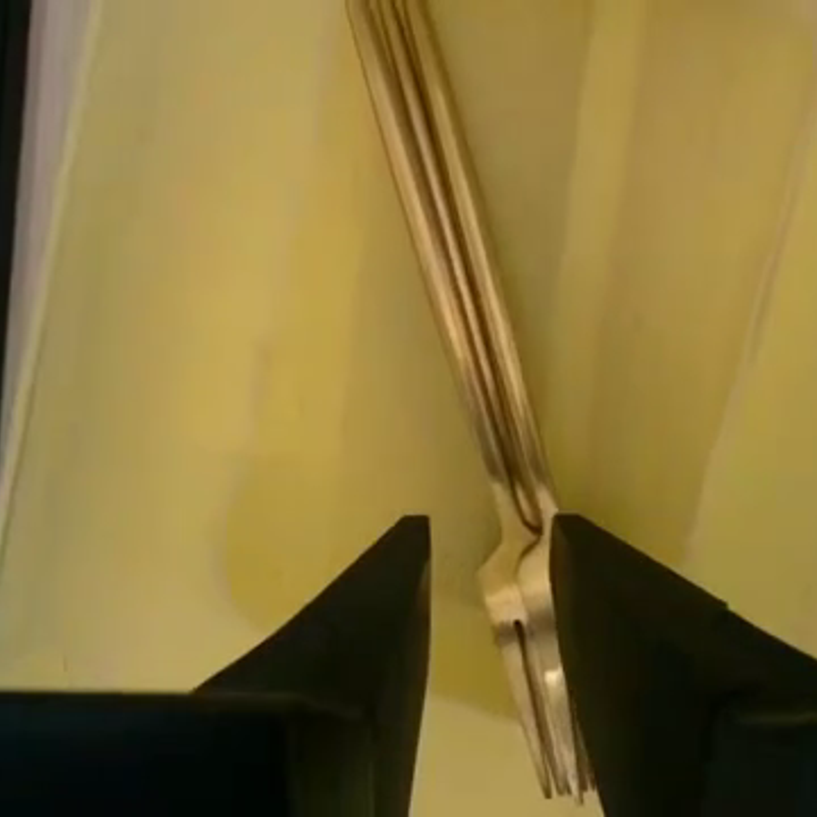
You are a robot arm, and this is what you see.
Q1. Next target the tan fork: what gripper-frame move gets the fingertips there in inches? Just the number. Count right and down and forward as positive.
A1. [-1, -3, 3]

